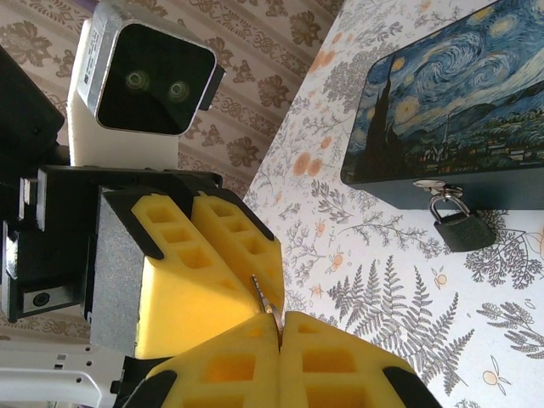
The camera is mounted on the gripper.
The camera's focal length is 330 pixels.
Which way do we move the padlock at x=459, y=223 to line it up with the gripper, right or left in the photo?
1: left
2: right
1
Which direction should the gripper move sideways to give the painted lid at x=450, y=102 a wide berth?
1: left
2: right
1
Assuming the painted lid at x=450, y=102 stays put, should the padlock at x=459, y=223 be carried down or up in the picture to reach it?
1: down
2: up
2
